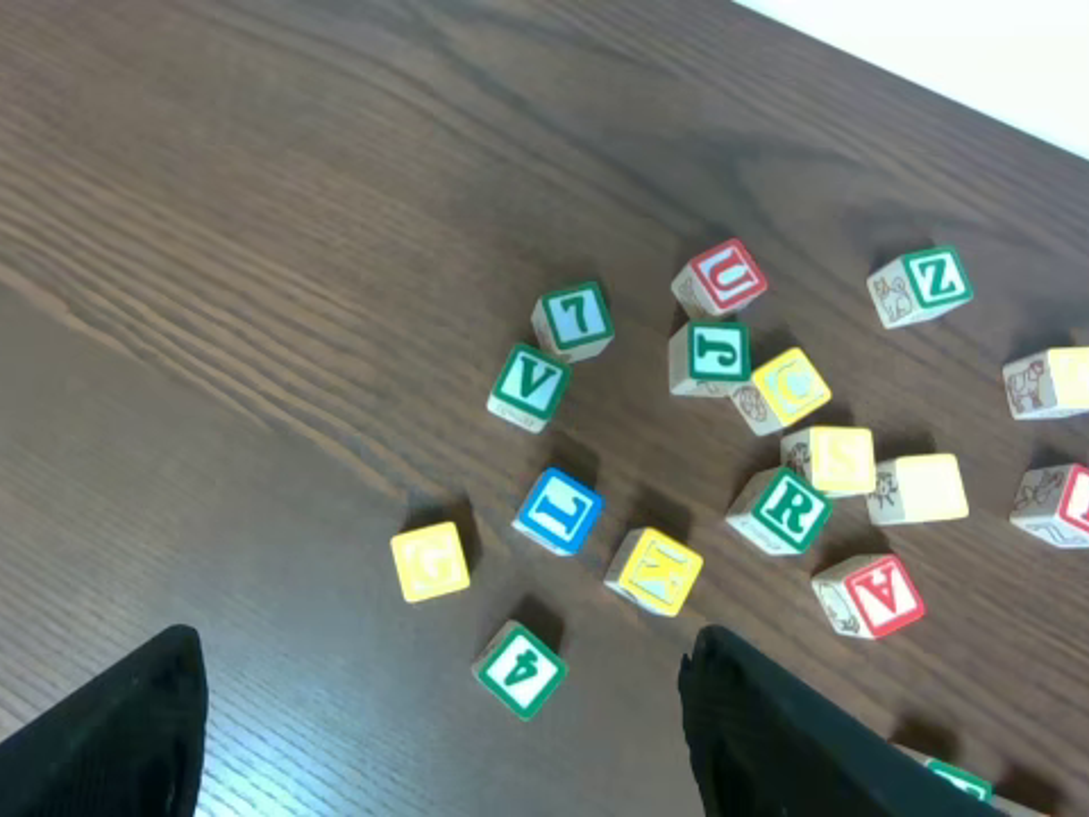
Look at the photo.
**From this photo, how wide is the yellow cube at (x=429, y=566)? Answer in inches.**
1.2 in.

**Is the red-faced cube at (x=718, y=284)'s width under 0.8 in?**
Nope.

**Give me the range from the camera to the red-faced cube at (x=718, y=284). Answer in inches.**
14.3 in.

